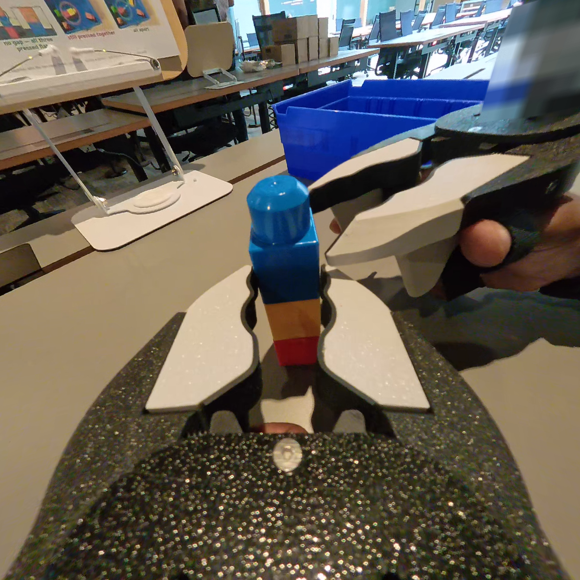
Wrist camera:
the grey table at (94, 345) observed depth: 21.9 cm.
the blue block at (284, 266) depth: 11.4 cm.
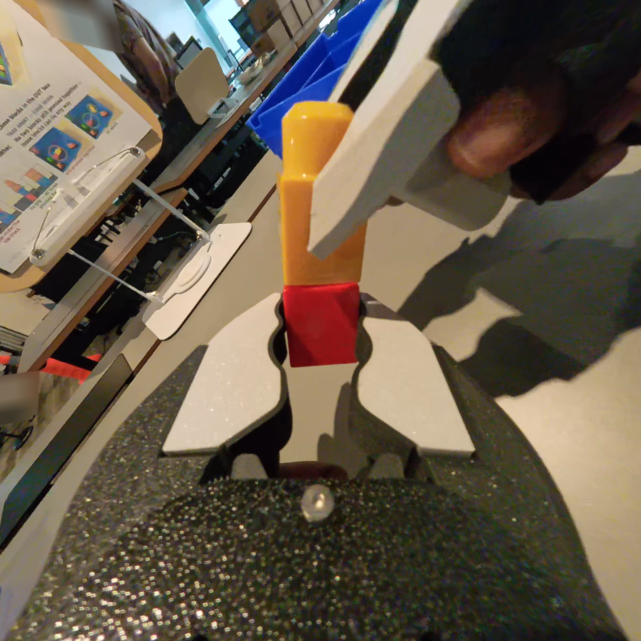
the spot at pixel (587, 273) observed depth: 14.6 cm.
the glossy red plastic mega block at (321, 326) depth: 11.4 cm.
